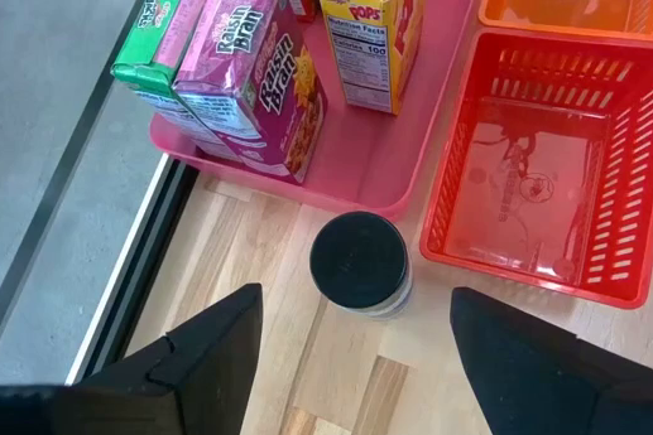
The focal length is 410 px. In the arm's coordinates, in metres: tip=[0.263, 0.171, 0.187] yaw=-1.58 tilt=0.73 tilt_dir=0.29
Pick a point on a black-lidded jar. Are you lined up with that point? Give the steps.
Black-lidded jar: at (358, 262)
Going straight down, the gripper lands at: (407, 348)
Offset right in the image ≈ -0.011 m
Offset up in the image ≈ 0.029 m
Image right, in the arm's axes = (cos(yaw), sin(yaw)) = (cos(-1.58), sin(-1.58)) = (-0.009, -1.000)
Image up, in the arm's axes = (-sin(yaw), cos(yaw)) = (1.000, -0.009)
Move = offset right · image right + offset up · image up = -0.011 · (-0.009, -1.000) + 0.029 · (1.000, -0.009) = (0.029, 0.011) m
New position = tip + move = (0.263, 0.171) + (0.029, 0.011) = (0.292, 0.182) m
Length of the move = √(0.029² + 0.011²) = 0.031 m
Lined up (within 0.02 m)? 0.031 ≥ 0.02, so no
